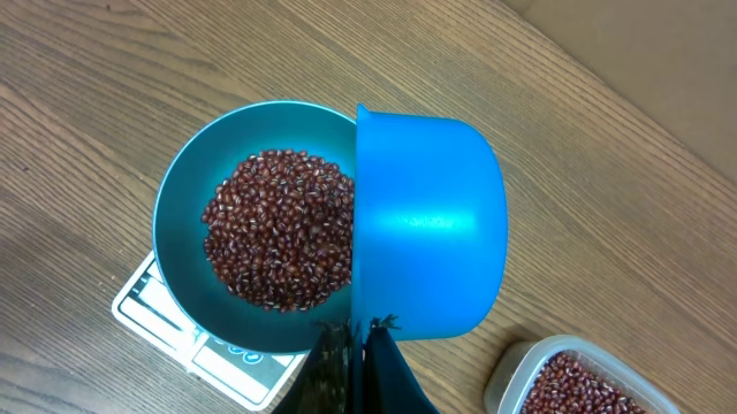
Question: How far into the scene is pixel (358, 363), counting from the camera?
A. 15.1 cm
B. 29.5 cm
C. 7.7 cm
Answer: C. 7.7 cm

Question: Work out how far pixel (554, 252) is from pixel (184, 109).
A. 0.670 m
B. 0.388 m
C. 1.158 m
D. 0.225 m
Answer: B. 0.388 m

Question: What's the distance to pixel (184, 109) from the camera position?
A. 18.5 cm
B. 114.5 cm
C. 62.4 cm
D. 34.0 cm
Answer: D. 34.0 cm

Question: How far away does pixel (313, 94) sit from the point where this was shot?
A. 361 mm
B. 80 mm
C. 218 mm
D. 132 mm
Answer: A. 361 mm

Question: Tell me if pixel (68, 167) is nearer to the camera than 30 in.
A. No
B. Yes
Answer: B. Yes

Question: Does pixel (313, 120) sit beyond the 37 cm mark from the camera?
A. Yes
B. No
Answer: B. No

